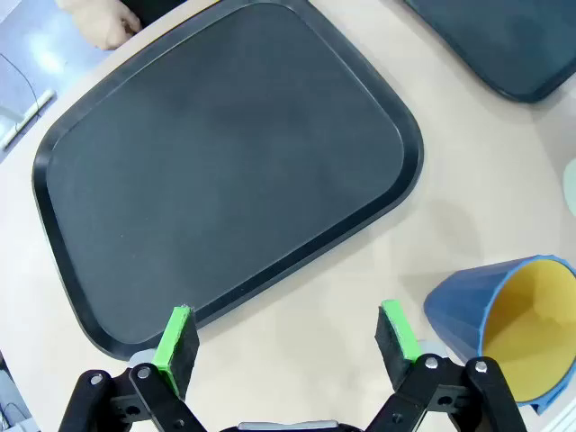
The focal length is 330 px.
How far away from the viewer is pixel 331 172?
0.835 feet

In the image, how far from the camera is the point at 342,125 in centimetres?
25.9

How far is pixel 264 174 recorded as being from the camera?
0.260m

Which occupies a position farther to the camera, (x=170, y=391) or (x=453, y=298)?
(x=453, y=298)

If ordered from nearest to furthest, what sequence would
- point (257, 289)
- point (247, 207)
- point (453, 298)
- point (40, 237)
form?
point (453, 298), point (257, 289), point (247, 207), point (40, 237)

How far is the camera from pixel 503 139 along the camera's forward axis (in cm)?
24.7

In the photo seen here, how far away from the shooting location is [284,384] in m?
0.241

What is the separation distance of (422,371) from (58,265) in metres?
0.314

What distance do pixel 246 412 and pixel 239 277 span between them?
11.8cm

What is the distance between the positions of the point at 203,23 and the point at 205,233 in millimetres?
215

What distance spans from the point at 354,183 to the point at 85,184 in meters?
0.254

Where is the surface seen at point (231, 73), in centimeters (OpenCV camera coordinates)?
(-5.1, -13.6, 27.6)

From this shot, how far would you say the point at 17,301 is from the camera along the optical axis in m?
0.280

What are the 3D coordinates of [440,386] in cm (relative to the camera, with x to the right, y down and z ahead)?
(4.7, 5.1, 8.4)

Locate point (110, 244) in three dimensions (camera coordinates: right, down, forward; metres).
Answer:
(-0.162, 0.021, 0.268)

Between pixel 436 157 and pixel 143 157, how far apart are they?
0.845 ft

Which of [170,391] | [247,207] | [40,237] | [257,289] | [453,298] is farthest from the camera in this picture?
[40,237]

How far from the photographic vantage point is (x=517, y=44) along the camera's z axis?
253 mm

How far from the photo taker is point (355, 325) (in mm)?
242

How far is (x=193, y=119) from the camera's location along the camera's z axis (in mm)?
274

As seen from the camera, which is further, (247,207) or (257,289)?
(247,207)

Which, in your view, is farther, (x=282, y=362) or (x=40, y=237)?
(x=40, y=237)

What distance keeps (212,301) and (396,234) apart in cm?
15.5
